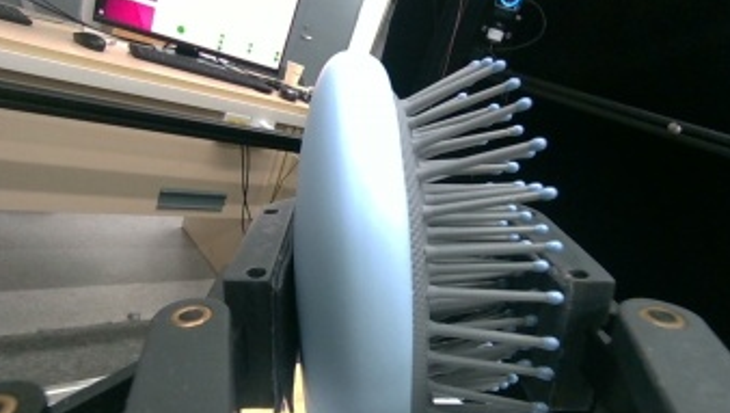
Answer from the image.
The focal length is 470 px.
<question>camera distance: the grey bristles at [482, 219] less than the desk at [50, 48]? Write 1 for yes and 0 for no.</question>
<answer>1</answer>
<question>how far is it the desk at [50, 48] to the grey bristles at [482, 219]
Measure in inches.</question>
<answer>Looks like 49.1 inches.</answer>
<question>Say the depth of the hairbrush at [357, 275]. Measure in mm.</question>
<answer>That's 71 millimeters.</answer>
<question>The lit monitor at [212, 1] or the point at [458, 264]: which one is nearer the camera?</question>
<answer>The point at [458, 264], it seems.</answer>
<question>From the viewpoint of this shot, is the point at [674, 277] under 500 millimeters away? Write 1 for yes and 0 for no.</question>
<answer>0</answer>
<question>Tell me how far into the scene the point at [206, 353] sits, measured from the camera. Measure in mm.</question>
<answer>62 millimeters, roughly.</answer>
